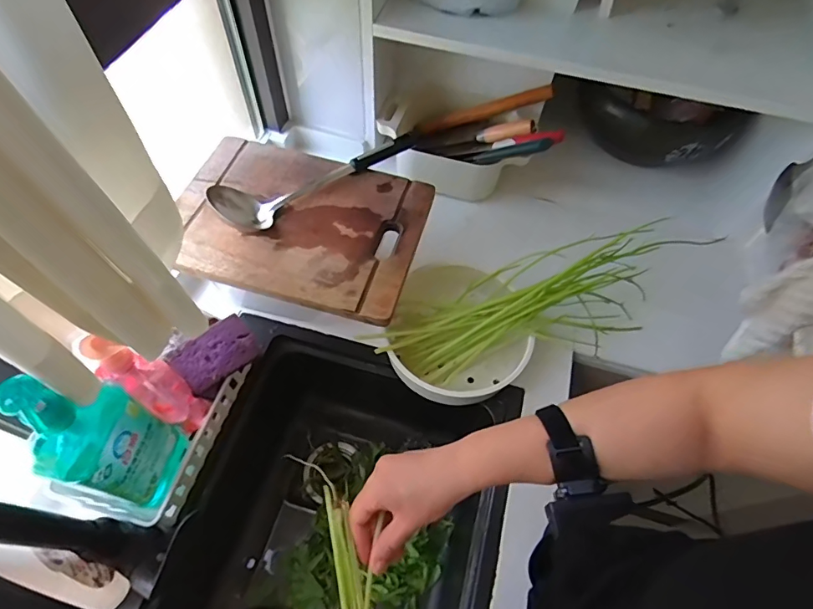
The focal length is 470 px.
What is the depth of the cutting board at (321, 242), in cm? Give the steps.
Edge pixels: (179, 199), (413, 260)
Actual size: about 35.4 cm
Size in pixels = sqrt((413 - 179)^2 + (260 - 199)^2) = 242 px
Distance = focal length * actual size / size in pixels = 470 * 35.4 / 242 = 68.8 cm
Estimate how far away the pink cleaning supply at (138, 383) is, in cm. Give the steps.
Edge pixels: (82, 337), (204, 420)
Actual size: about 17.3 cm
Size in pixels = sqrt((204 - 82)^2 + (420 - 337)^2) = 148 px
Distance = focal length * actual size / size in pixels = 470 * 17.3 / 148 = 54.9 cm
